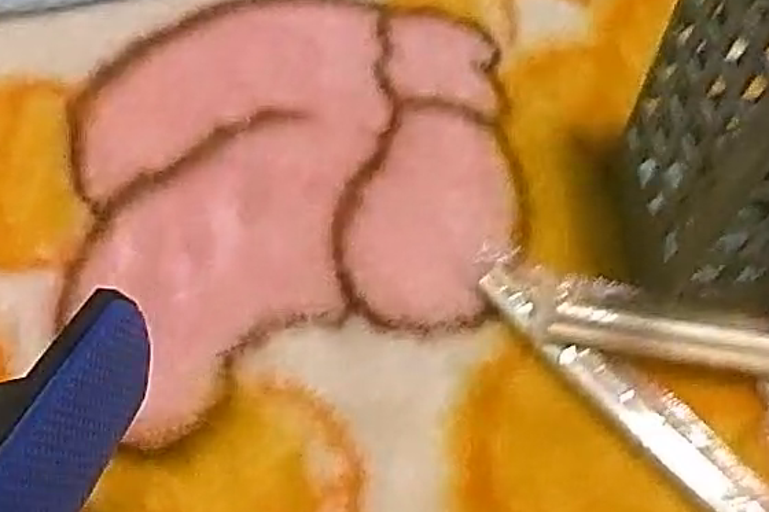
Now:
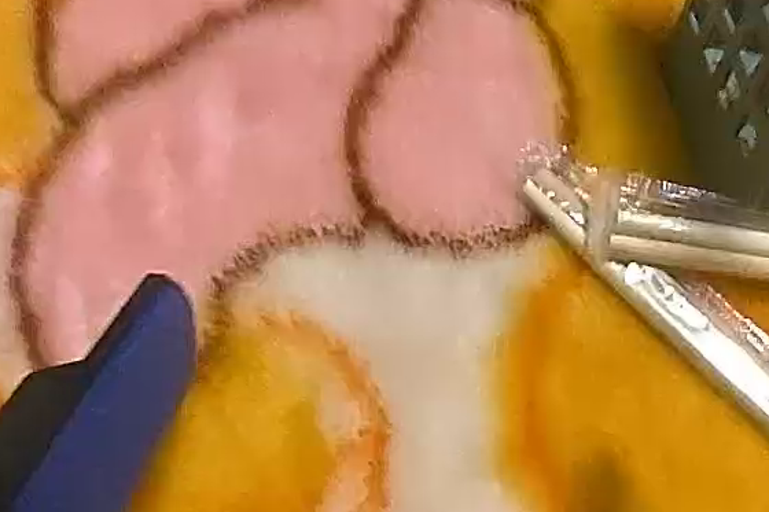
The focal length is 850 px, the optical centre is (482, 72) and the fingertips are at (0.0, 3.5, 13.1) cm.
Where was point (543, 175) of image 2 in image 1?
[497, 272]
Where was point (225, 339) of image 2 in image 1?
[231, 401]
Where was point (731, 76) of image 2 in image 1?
[660, 188]
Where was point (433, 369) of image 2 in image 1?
[400, 430]
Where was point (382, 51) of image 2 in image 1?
[364, 162]
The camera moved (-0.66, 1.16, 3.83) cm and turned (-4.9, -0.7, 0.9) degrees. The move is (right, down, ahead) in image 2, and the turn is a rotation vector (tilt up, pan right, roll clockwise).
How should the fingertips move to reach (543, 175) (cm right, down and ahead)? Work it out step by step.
In image 1: (497, 272)
Lens distortion: small
Without the rotation = (497, 272) rotated by (4.9, 0.7, -0.9) degrees = (510, 196)
Disparity in x = 510 - 543 = -33 px
Pixels from centre = 510 - 482 = 28 px
Depth = (focal length · move right - pixels from centre · move ahead) / disparity = (850 · (-0.66) - 28 · 3.83) / (-33) = (-561 - 107.24) / (-33) = -668.24 / (-33) = 20.2 cm
Right of the camera = (x - centre x) · depth / focal length = (543 - 482) · 20.2 / 850 = 1.4 cm
Down from the camera = (y - centre y) · depth / focal length = (175 - 72) · 20.2 / 850 = 2.4 cm
From the fingertips = (right, down, depth) - fingertips = (1.4, 2.4, 20.2) - (0.0, 3.5, 13.1) = (1.4, -1.1, 7.1) cm
Would closing now pinch that exact spot? no
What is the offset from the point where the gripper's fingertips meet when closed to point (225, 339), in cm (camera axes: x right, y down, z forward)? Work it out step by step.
In image 1: (231, 401)
Lens distortion: too large to triangulate
Depth by eye ≈ 15.5 cm
Right of the camera ≈ -5.0 cm
Down from the camera ≈ 5.2 cm
From the fingertips = (right, down, depth) - fingertips = (-5.0, 5.2, 15.5) - (0.0, 3.5, 13.1) = (-5.0, 1.7, 2.4) cm
Would closing now pinch that exact spot? no
